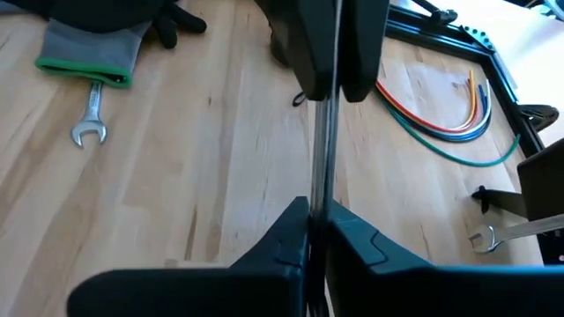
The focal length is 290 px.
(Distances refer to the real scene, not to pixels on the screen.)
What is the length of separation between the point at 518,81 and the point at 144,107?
66.4cm

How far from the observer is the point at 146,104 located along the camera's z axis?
0.30m

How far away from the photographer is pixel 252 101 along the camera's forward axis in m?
0.34

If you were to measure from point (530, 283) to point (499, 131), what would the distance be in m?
0.53

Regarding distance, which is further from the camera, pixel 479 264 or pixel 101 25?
pixel 479 264

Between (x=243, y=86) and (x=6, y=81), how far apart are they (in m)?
0.23

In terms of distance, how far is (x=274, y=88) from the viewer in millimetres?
362

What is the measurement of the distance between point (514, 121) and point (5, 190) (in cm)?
65.8

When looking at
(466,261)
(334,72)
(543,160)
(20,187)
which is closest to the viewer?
(334,72)

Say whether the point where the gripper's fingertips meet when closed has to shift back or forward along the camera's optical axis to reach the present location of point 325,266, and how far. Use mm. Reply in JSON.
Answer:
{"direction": "back", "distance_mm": 22}

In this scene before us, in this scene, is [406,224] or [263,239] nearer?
[263,239]

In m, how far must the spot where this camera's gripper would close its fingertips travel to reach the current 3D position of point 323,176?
0.03

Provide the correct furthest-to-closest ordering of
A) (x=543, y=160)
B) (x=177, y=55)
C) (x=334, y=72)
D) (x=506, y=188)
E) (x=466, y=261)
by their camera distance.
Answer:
1. (x=506, y=188)
2. (x=177, y=55)
3. (x=466, y=261)
4. (x=543, y=160)
5. (x=334, y=72)

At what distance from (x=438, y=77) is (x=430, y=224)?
0.28m

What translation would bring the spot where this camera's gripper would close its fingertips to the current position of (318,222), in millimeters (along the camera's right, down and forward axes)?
(-1, 0, -23)

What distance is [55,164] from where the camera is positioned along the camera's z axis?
0.24 metres

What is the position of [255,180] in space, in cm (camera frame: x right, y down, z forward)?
(-3.3, 2.2, 29.1)

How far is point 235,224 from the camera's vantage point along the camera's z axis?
26.4cm

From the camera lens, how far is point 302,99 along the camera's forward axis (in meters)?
0.36

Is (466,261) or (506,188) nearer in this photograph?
(466,261)

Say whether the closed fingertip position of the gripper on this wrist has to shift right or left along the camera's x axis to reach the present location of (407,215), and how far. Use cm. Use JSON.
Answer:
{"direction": "right", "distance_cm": 12.6}

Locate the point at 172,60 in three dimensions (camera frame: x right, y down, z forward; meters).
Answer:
(-0.137, -0.119, 0.339)

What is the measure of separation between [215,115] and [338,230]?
10.53 inches

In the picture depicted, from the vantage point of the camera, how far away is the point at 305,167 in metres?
0.32

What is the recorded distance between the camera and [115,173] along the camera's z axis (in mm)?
256

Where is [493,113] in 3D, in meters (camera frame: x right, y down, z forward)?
(0.347, -0.078, 0.477)

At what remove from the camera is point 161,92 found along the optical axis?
12.27 inches
